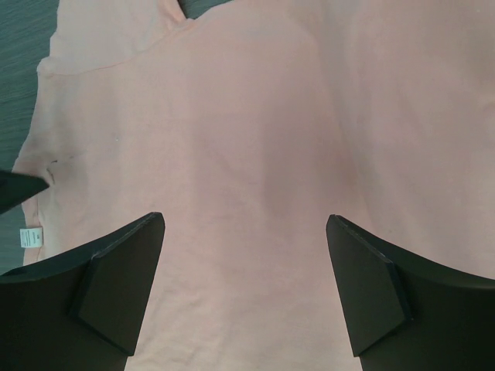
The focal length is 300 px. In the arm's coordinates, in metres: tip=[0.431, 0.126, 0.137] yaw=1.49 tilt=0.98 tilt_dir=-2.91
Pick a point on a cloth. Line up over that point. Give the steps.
Cloth: at (250, 121)
Going straight down, the gripper lands at: (302, 211)
Gap right in the image ≈ -0.048 m
Gap up in the image ≈ 0.079 m
Image right, in the arm's axes = (cos(yaw), sin(yaw)) = (cos(1.49), sin(1.49)) = (0.081, 0.997)
Image up, in the arm's axes = (-sin(yaw), cos(yaw)) = (-0.997, 0.081)
Move = gap right × image right + gap up × image up = -0.048 × (0.081, 0.997) + 0.079 × (-0.997, 0.081) = (-0.083, -0.041) m
Goal = tip + move = (0.431, 0.126) + (-0.083, -0.041) = (0.348, 0.085) m
Length of the move = √((-0.083)² + (-0.041)²) = 0.093 m
Already lined up (within 0.02 m)? 0.093 ≥ 0.02, so no
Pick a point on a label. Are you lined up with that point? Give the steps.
Label: at (32, 237)
Going straight down, the gripper lands at: (302, 211)
Gap right in the image ≈ -0.364 m
Gap up in the image ≈ -0.048 m
Image right, in the arm's axes = (cos(yaw), sin(yaw)) = (cos(1.49), sin(1.49)) = (0.081, 0.997)
Image up, in the arm's axes = (-sin(yaw), cos(yaw)) = (-0.997, 0.081)
Move = gap right × image right + gap up × image up = -0.364 × (0.081, 0.997) + (-0.048) × (-0.997, 0.081) = (0.018, -0.367) m
Goal = tip + move = (0.431, 0.126) + (0.018, -0.367) = (0.449, -0.241) m
Length of the move = √(0.018² + (-0.367)²) = 0.367 m
Lined up (within 0.02 m)? 0.367 ≥ 0.02, so no
